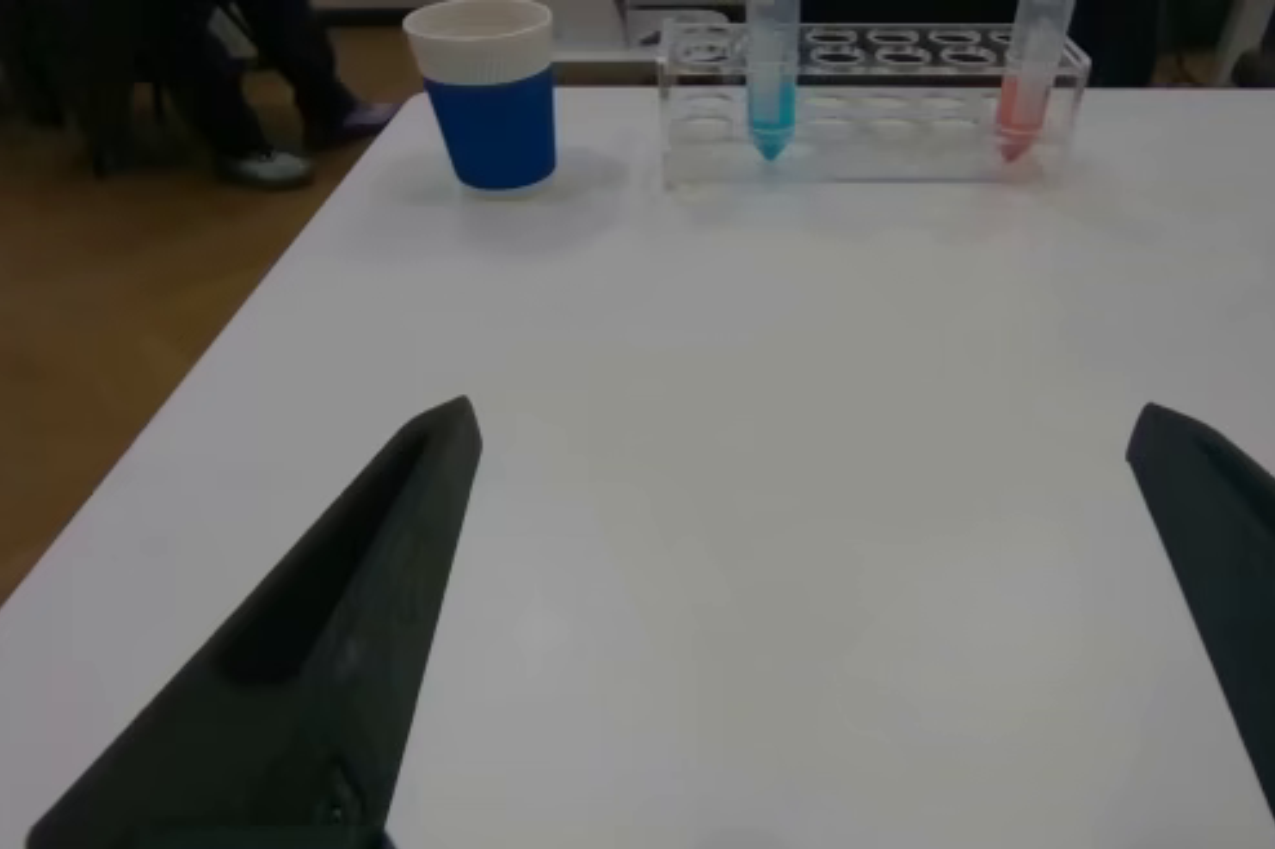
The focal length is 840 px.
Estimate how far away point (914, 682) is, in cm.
25.0
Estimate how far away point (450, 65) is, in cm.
42.2
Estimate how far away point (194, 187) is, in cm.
208.3
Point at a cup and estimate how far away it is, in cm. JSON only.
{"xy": [481, 39], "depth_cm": 41.2}
